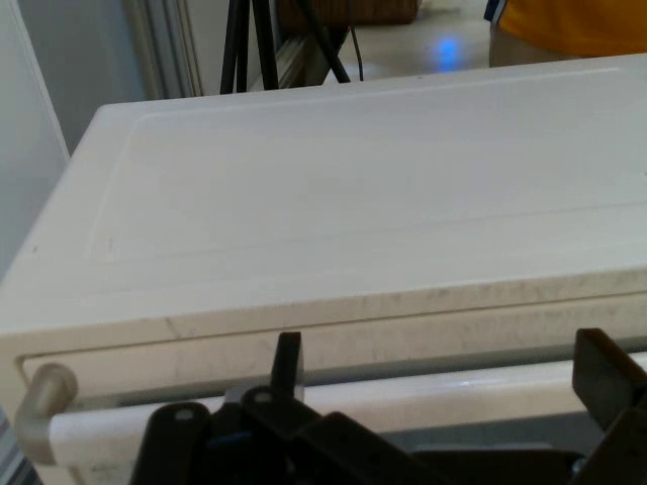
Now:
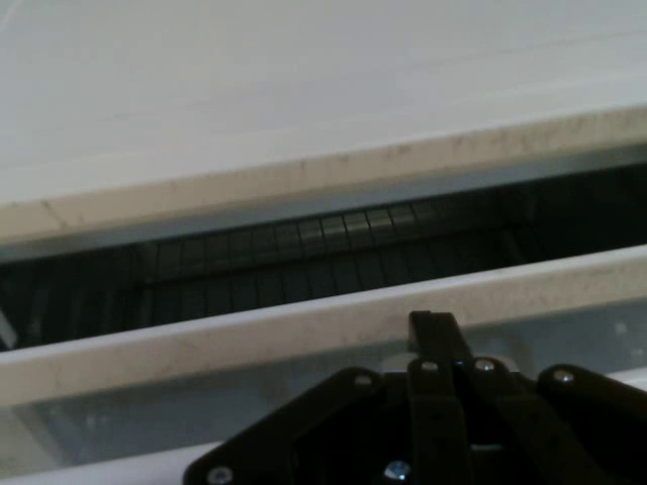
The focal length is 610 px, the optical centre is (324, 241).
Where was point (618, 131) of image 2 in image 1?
[614, 287]
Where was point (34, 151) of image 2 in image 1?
[156, 275]
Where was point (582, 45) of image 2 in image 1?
[587, 212]
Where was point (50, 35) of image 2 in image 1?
[158, 172]
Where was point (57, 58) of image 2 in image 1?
[166, 193]
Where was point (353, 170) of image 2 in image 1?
[403, 305]
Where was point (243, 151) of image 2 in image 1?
[318, 285]
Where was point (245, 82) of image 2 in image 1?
[317, 225]
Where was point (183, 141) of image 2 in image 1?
[271, 274]
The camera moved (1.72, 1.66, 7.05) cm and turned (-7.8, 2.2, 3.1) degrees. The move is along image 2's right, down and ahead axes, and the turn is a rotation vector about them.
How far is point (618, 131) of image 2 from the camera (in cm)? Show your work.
Same point in image 1: (614, 287)
Lens distortion: small
Corrected for the turn = (614, 287) rotated by (7.8, -2.2, -3.1) degrees = (586, 189)
Parallax in y = 189 - 131 = 58 px
Pixels from centre = 189 - 241 = -52 px
Depth = (focal length · move down - pixels from centre · move ahead) / parallax = (610 · 1.66 - (-52) · 7.05) / 58 = (1012.6 - (-366.6)) / 58 = 1379.2 / 58 = 23.8 cm
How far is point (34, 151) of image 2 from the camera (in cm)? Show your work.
Same point in image 1: (156, 275)
Lens distortion: small
Corrected for the turn = (156, 275) rotated by (7.8, -2.2, -3.1) degrees = (130, 202)
Parallax in x = 130 - 34 = 96 px
Pixels from centre = 130 - 324 = -194 px
Depth = (focal length · move right - pixels from centre · move ahead) / parallax = (610 · 1.72 - (-194) · 7.05) / 96 = (1049.2 - (-1367.7)) / 96 = 2416.9 / 96 = 25.2 cm
